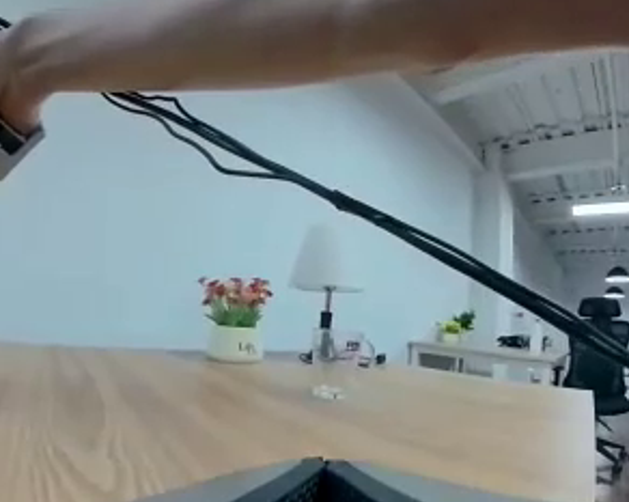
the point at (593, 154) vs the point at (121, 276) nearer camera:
The point at (121, 276)
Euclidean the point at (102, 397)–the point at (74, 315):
73 cm
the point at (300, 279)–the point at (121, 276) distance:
59 cm
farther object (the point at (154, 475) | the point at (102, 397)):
The point at (102, 397)
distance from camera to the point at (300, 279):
77 cm
